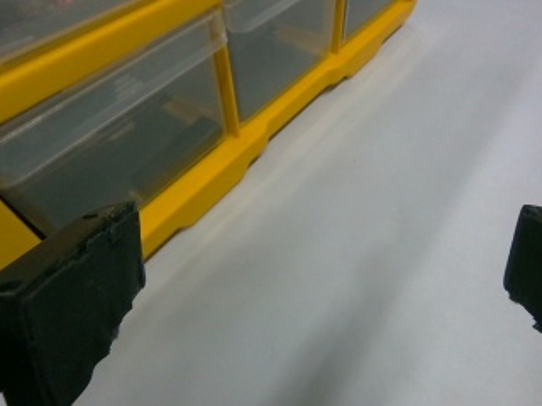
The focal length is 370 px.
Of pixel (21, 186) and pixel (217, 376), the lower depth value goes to pixel (21, 186).
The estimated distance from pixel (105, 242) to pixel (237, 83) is 6.2 inches.
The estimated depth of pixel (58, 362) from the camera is 2.4 inches.
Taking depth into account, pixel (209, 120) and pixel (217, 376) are 5.2 inches apart.
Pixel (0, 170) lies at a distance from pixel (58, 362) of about 3.5 inches.
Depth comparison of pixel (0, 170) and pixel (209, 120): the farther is pixel (209, 120).
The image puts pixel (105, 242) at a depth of 3.0 inches.
